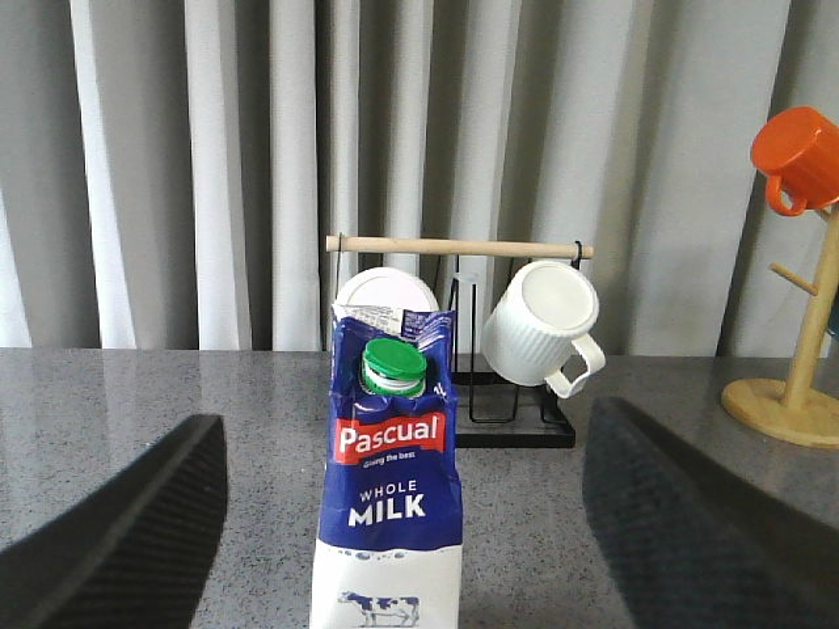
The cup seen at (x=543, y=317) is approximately 9.8 cm in width.
